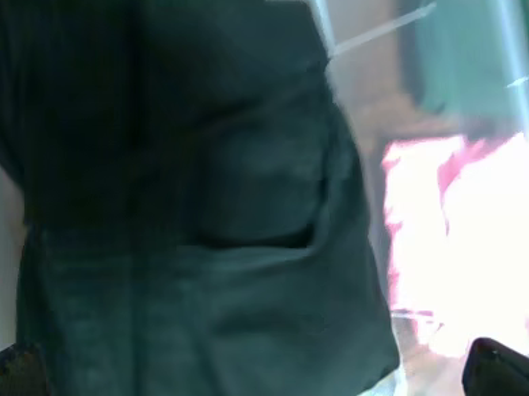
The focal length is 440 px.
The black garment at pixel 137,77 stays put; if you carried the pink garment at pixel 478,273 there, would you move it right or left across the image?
left
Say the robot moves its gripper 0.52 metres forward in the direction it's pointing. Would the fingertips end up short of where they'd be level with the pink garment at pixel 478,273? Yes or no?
no
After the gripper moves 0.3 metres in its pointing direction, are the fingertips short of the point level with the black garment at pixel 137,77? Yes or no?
no
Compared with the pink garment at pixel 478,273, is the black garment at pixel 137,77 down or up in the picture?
up
